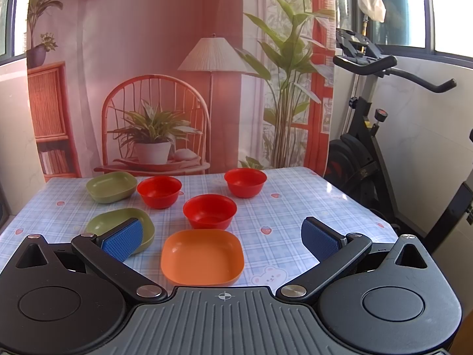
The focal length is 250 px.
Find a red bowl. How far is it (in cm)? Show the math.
Pixel: (210, 211)
Endpoints: (183, 210), (236, 212)
Span in pixels = sqrt((236 - 183)^2 + (212 - 210)^2) = 53 px
Actual span ≈ 11.6 cm
Depth = focal length * actual span / span in pixels = 250 * 11.6 / 53 = 54.7 cm
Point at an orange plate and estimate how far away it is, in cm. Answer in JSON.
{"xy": [202, 257], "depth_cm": 43.6}
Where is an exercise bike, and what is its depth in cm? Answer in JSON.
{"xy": [381, 116], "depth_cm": 76.5}
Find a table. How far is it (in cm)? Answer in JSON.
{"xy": [299, 204], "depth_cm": 61.5}
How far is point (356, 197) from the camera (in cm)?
91.6
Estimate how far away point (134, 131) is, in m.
0.857
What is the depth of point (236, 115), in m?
0.896
